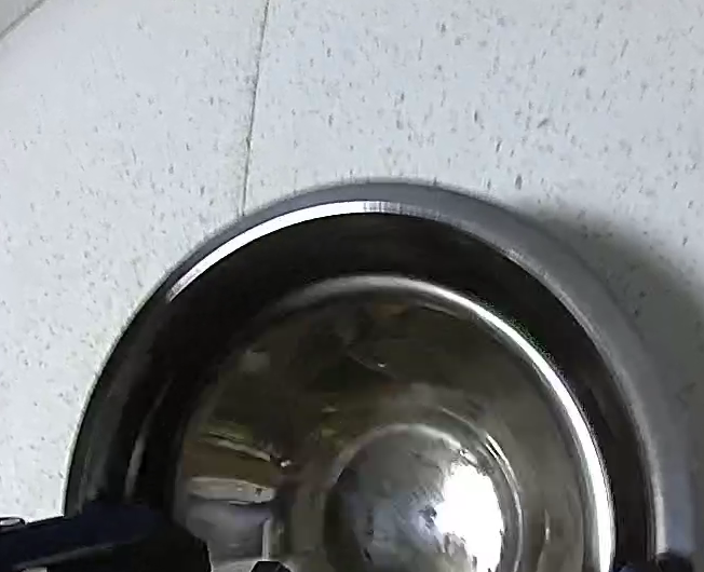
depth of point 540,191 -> 18.7cm
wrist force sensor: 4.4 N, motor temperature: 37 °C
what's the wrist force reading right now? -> 4.4 N
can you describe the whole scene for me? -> a shiny metal bowl sits on a pale, speckled surface with a thin seam running across it. dark parts of the gripper poke in at the bottom corners, and light glints off the bowl's rim and bottom.
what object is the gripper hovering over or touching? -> a shiny metal bowl
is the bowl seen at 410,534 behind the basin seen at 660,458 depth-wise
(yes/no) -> yes
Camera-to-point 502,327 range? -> 15.8cm
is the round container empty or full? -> it looks empty, with just reflections inside.
